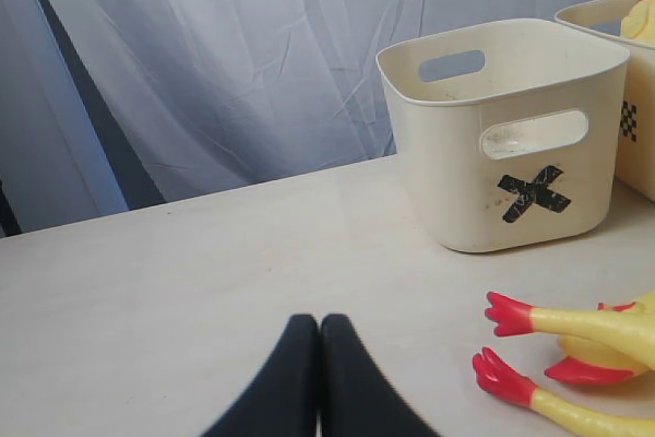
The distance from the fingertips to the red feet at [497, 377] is 24.0 cm.
